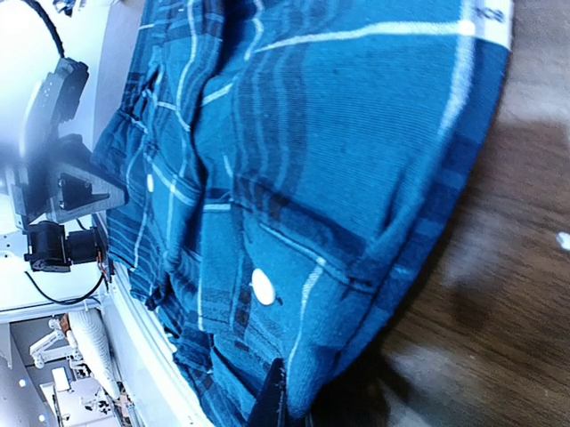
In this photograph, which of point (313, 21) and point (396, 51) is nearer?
point (396, 51)

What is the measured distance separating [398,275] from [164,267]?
0.166 meters

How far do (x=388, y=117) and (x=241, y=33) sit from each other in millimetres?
85

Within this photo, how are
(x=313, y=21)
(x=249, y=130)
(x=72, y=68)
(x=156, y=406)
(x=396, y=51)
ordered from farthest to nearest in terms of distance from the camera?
(x=156, y=406), (x=72, y=68), (x=249, y=130), (x=313, y=21), (x=396, y=51)

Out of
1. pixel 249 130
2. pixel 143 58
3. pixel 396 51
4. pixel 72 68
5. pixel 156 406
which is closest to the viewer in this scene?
pixel 396 51

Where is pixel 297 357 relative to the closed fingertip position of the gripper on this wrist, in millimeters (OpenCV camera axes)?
(1, -15, -17)

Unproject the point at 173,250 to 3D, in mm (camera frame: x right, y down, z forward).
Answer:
(-67, 22, 164)

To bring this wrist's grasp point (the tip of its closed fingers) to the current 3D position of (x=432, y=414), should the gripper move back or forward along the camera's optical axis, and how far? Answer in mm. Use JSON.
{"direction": "back", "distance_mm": 17}

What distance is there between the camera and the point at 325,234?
0.078 meters

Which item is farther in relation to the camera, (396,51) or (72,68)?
(72,68)

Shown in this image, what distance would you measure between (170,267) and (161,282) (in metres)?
0.036

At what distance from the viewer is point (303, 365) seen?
2.91 inches

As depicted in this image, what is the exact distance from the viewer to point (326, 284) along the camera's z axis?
0.242ft

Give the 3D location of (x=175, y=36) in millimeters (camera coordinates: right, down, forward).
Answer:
(-65, -100, 143)

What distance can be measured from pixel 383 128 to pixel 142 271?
0.757 ft

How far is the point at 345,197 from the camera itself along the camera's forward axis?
76 mm

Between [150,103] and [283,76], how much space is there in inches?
5.95

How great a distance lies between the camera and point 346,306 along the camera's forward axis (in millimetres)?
72

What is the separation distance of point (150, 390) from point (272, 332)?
0.390 metres

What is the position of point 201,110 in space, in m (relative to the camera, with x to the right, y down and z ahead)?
(-0.041, -0.048, 0.133)

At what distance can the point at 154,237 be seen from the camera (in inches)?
7.86

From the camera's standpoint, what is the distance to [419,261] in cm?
6.9

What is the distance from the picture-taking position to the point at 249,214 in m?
0.103

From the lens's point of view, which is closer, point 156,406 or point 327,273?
point 327,273

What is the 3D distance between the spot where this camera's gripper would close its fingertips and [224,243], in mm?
57

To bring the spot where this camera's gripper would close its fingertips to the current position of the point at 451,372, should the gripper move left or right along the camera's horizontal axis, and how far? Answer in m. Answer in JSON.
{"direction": "right", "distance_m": 0.046}

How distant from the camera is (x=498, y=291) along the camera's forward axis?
0.062 metres
